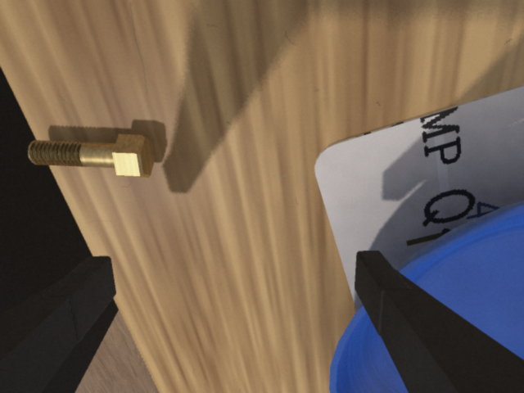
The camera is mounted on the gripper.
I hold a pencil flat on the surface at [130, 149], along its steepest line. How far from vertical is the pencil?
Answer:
about 31°
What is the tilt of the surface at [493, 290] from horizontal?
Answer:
about 0°
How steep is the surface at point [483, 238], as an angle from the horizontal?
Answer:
about 25°
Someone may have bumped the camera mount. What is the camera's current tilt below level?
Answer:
about 61°
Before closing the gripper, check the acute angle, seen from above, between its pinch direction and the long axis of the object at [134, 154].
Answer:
about 3°
